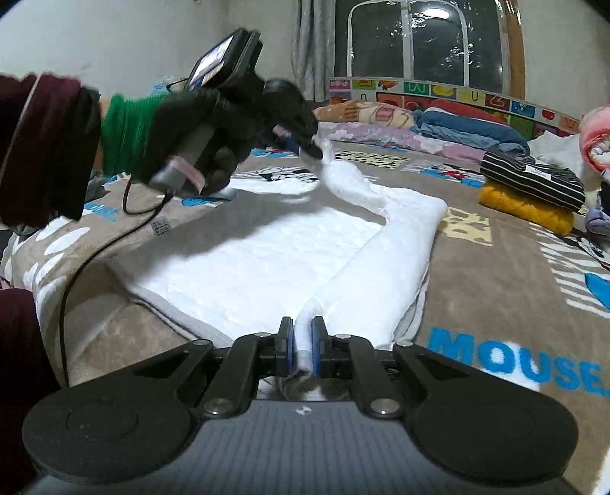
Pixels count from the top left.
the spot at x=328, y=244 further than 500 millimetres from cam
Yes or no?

No

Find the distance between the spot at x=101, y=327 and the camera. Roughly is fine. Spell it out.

One hundred sixty-six millimetres

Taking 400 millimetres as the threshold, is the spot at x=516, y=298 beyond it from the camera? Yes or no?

No

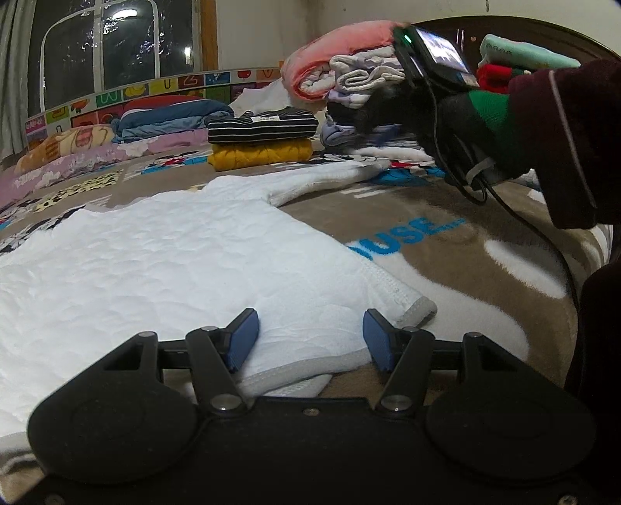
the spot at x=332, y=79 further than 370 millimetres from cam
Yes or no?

Yes

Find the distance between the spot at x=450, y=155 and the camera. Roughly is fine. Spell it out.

Two hundred fifty-five millimetres

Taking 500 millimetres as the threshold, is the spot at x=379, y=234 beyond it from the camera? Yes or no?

No

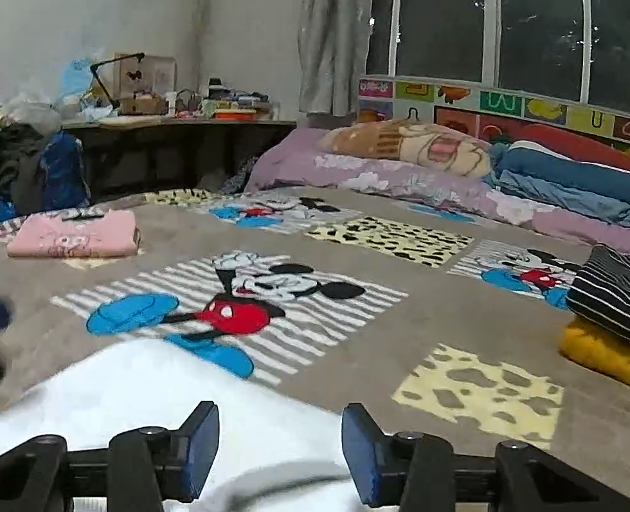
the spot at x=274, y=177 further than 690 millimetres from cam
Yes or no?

Yes

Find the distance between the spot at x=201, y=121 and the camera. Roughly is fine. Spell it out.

One thousand six hundred sixty-eight millimetres

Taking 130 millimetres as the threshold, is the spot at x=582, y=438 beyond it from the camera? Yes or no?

Yes

